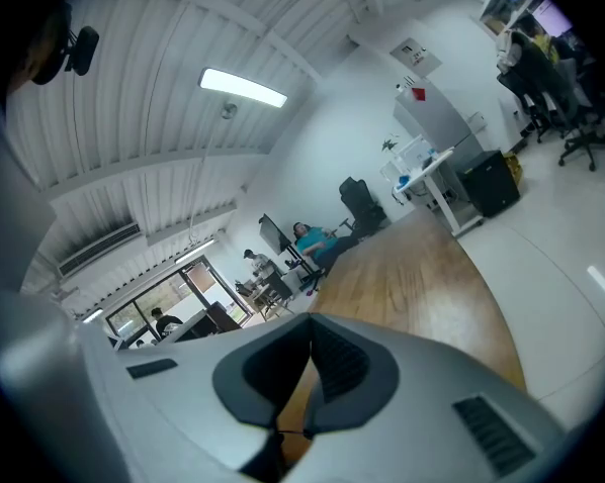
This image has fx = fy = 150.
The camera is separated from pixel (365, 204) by 193.0 cm.
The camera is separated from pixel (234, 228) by 395.9 cm.
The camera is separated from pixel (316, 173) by 226.7 cm.
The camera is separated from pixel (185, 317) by 327.8 cm.
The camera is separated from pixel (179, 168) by 160.0 cm.
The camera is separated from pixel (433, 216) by 41.8 cm.
